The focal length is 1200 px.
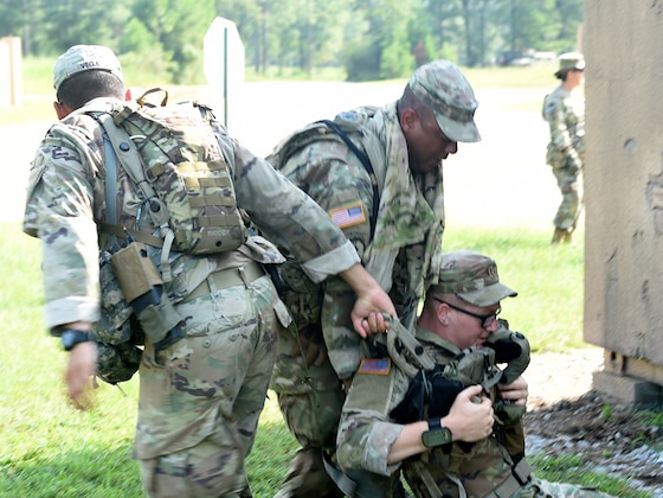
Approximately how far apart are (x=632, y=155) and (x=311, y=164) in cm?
260

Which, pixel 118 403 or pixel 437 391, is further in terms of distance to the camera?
pixel 118 403

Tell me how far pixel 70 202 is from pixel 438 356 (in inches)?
50.5

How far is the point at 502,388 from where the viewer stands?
389cm

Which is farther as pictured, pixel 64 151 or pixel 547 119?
pixel 547 119

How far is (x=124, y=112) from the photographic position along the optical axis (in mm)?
3732

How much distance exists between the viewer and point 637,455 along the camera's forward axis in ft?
18.6

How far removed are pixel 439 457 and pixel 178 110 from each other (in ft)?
4.52

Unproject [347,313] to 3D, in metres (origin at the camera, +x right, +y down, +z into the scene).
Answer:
(0.05, 0.22, 4.01)

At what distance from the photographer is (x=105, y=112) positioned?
3.78 meters

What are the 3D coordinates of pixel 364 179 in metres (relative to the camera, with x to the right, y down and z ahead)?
(0.11, -0.23, 4.03)

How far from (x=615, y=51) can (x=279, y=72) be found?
7167 centimetres

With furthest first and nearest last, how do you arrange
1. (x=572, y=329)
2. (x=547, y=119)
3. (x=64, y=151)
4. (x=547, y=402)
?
(x=547, y=119) → (x=572, y=329) → (x=547, y=402) → (x=64, y=151)

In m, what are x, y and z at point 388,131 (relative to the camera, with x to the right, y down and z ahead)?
(0.19, -0.39, 4.02)

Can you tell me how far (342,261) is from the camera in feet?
12.7

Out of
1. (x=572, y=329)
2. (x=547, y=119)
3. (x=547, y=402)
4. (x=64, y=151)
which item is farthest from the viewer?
(x=547, y=119)

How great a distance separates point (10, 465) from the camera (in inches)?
226

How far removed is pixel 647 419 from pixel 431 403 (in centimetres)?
275

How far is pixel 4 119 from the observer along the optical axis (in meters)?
37.5

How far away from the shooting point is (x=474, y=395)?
3.70 m

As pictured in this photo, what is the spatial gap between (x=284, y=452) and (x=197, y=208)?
2.48 meters

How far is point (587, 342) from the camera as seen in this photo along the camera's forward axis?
650 centimetres
